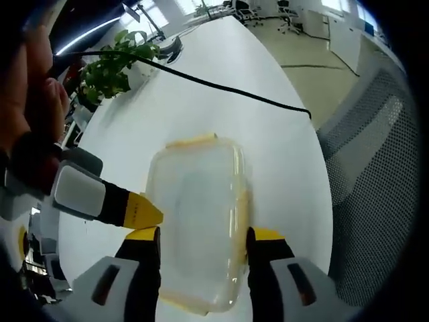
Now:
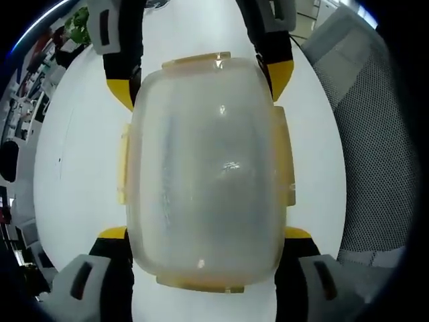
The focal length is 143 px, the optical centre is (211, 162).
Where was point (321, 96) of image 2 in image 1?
[323, 222]
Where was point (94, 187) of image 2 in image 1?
hidden
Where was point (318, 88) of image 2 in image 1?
[324, 211]
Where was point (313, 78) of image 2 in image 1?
[321, 195]
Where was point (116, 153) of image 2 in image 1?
hidden
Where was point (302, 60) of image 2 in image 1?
[315, 164]
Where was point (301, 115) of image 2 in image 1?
hidden
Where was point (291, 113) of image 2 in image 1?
hidden
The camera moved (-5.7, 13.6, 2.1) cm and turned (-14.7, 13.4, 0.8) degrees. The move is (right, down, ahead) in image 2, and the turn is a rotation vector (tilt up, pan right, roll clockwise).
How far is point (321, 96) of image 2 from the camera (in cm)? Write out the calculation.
In image 1: (323, 222)
Lens distortion: too large to triangulate
Depth by eye ≈ 14.9 cm
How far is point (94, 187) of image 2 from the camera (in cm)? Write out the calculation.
In image 1: hidden, so can't triangulate
Depth by eye ≈ 17.8 cm
